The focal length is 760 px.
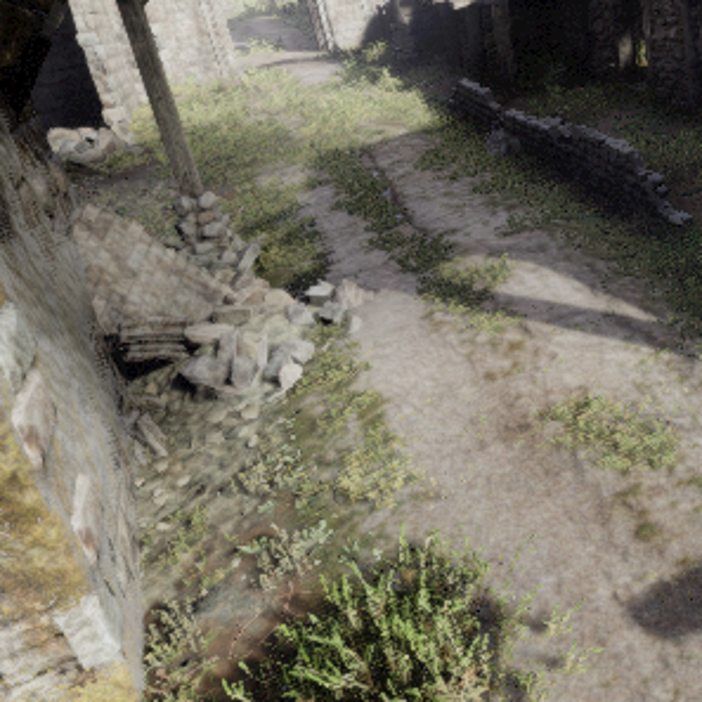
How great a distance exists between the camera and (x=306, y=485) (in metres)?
6.92

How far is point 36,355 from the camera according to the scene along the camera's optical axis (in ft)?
18.8

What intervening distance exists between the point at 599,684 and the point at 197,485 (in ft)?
13.9

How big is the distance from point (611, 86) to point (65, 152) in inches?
540

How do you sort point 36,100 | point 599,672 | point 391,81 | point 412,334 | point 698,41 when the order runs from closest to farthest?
point 599,672, point 412,334, point 698,41, point 391,81, point 36,100

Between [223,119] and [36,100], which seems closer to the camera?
[223,119]

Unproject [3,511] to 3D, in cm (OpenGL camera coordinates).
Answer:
(-190, -86, -481)

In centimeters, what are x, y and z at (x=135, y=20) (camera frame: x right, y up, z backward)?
(-284, 451, -1038)

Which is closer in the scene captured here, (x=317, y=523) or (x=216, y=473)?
(x=317, y=523)

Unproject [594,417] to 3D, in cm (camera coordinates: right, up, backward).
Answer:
(215, -57, -646)

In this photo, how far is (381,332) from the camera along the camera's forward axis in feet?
28.6

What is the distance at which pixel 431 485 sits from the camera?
21.0ft

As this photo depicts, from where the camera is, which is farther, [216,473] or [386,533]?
[216,473]

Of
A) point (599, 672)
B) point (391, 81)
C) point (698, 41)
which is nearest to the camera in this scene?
point (599, 672)

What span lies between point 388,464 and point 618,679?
2.74 m

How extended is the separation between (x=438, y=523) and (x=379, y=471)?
3.90ft

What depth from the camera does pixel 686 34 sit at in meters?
12.6

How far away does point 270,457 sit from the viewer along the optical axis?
7.44m

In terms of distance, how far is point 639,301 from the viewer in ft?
25.7

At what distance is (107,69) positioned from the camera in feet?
70.7

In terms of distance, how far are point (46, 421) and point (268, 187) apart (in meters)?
10.2

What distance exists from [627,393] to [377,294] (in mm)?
3843

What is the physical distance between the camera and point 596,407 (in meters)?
6.54
